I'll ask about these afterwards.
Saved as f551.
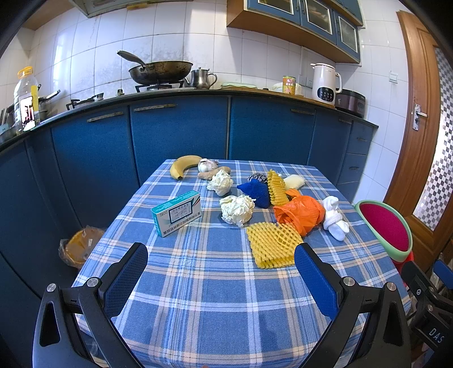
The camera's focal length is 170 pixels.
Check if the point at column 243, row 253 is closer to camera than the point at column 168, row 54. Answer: yes
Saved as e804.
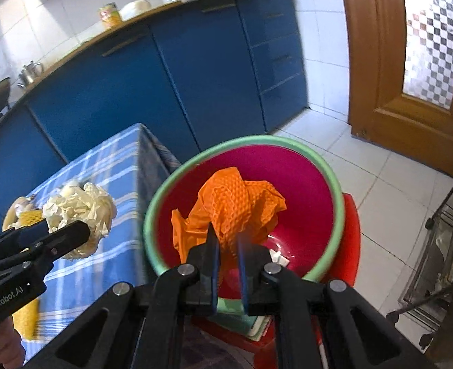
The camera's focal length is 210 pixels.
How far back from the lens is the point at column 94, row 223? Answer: approx. 143 mm
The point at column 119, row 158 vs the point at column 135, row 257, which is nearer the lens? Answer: the point at column 135, row 257
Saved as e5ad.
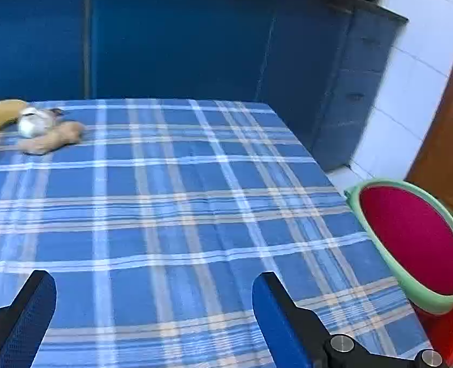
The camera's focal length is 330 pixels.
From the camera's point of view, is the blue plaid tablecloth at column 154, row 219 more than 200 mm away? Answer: yes
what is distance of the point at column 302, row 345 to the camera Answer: approx. 79 mm
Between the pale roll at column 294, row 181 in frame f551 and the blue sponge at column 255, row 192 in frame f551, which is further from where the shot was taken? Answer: the pale roll
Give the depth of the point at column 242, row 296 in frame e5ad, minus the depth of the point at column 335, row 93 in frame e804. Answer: -728 mm
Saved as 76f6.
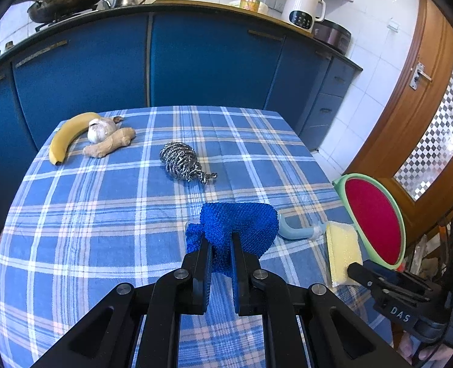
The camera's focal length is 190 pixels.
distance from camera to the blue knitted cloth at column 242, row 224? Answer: approx. 123 mm
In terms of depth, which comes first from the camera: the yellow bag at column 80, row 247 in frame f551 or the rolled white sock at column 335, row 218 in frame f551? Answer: the rolled white sock
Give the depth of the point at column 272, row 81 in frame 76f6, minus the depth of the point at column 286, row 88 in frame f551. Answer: -124 mm
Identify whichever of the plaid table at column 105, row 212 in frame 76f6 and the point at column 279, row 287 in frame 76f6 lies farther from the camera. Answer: the plaid table at column 105, row 212 in frame 76f6
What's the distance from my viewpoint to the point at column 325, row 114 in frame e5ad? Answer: approx. 1196 mm
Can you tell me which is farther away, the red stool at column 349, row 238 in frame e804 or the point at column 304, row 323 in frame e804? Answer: the red stool at column 349, row 238 in frame e804
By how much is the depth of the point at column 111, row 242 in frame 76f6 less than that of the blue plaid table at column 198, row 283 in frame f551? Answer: 37 mm
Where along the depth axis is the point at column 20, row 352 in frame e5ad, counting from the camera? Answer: approx. 68 mm
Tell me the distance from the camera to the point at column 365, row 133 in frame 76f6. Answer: approx. 995 mm
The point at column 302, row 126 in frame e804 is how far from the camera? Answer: approx. 1135 mm
